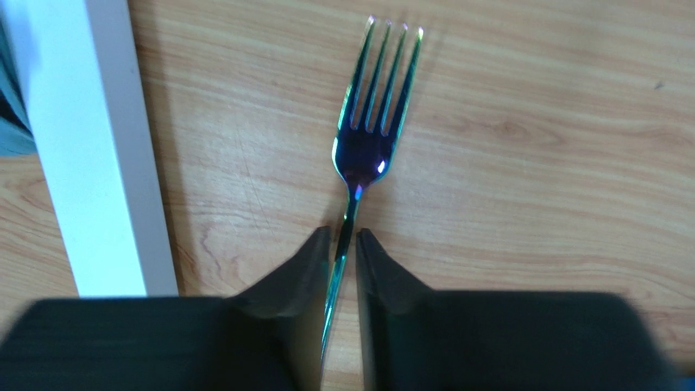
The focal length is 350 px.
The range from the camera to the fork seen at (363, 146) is 5.4in.
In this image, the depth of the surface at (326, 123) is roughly 5.4in.
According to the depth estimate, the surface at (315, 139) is 5.5in from the camera.
